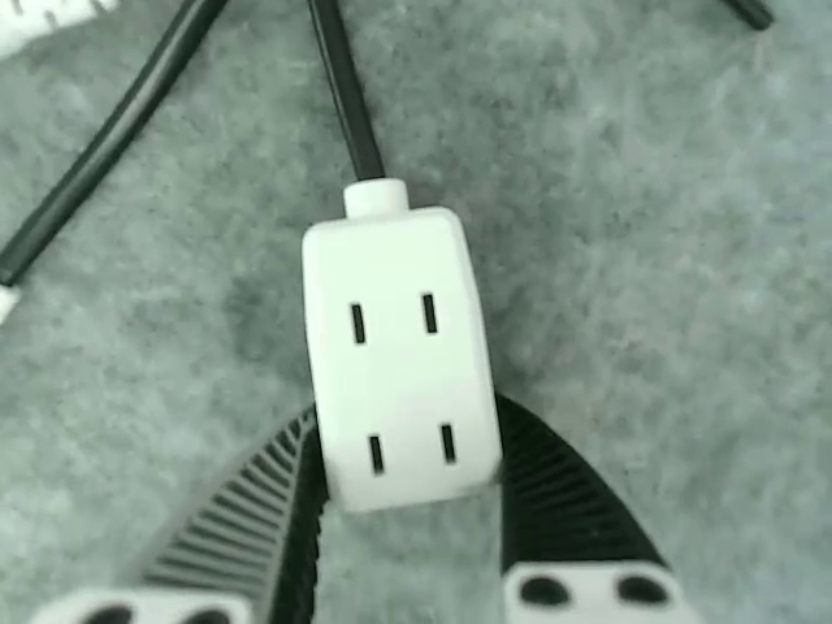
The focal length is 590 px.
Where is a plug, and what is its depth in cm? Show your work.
Position in the image: (399, 367)
Opposite edges: (374, 181), (419, 502)
Size in pixels = √((419 − 374)² + (502 − 181)²) = 324 px
True size ≈ 5.7 cm
Distance from the camera = focal length × true size / size in pixels = 590 × 5.7 / 324 = 10.4 cm
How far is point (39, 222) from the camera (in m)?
0.120
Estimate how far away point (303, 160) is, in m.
0.120
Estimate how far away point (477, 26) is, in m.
0.117
